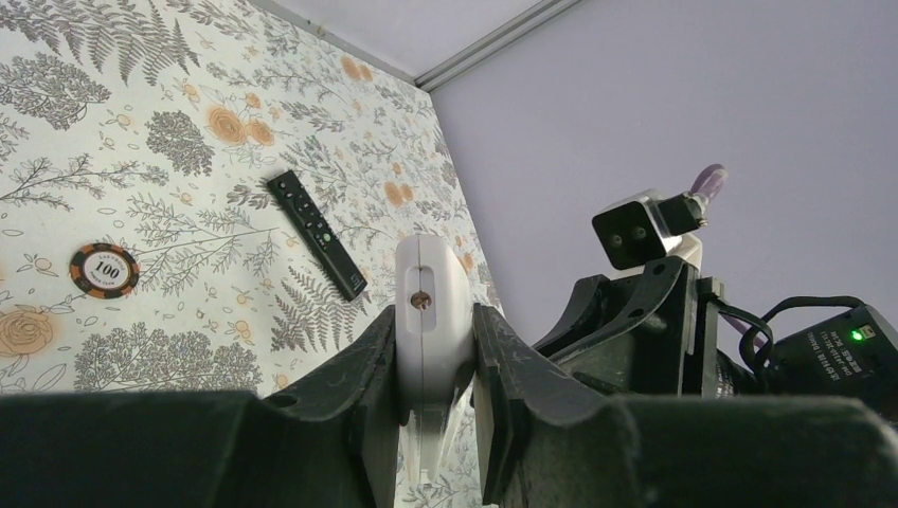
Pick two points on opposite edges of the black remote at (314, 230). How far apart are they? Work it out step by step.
Actual span ≈ 14.9 cm
Endpoints: (278, 177), (358, 295)
Span in pixels = √((358 − 278)² + (295 − 177)²) = 143 px
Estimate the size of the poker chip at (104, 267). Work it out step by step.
Actual span ≈ 3.9 cm
Endpoints: (104, 243), (104, 298)
Span in pixels = 298 − 243 = 55 px
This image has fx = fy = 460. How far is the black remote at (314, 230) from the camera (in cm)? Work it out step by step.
Depth = focal length × actual span ÷ span in pixels = 460 × 14.9 ÷ 143 = 47.9 cm
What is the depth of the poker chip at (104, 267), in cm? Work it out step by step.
Depth = focal length × actual span ÷ span in pixels = 460 × 3.9 ÷ 55 = 32.6 cm
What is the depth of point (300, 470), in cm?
5.0
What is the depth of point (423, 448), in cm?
13.0
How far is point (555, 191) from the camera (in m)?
0.830
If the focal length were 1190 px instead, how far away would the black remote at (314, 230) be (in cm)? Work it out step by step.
Depth = focal length × actual span ÷ span in pixels = 1190 × 14.9 ÷ 143 = 124.0 cm
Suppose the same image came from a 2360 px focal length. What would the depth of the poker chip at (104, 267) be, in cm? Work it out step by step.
Depth = focal length × actual span ÷ span in pixels = 2360 × 3.9 ÷ 55 = 167.3 cm
